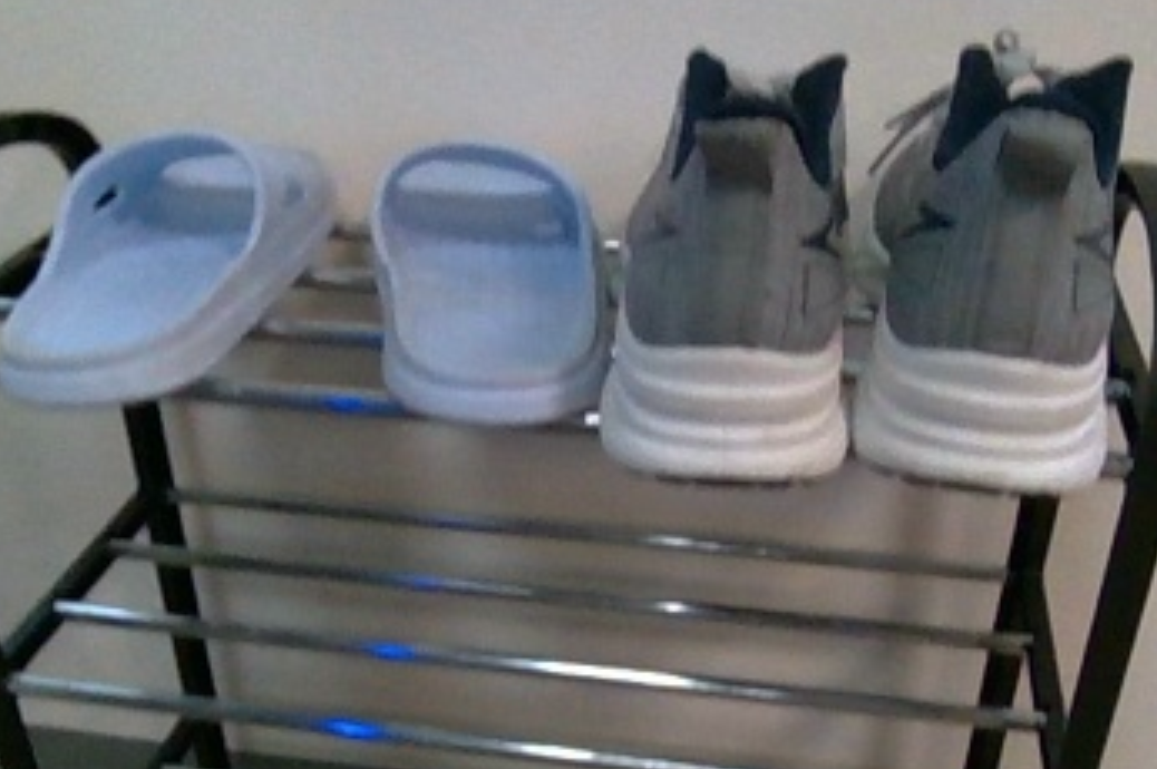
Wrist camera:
For a two-finger grasp, how wide is the slipper @ x=185, y=229 in inches? Round it.
Answer: 4 inches.
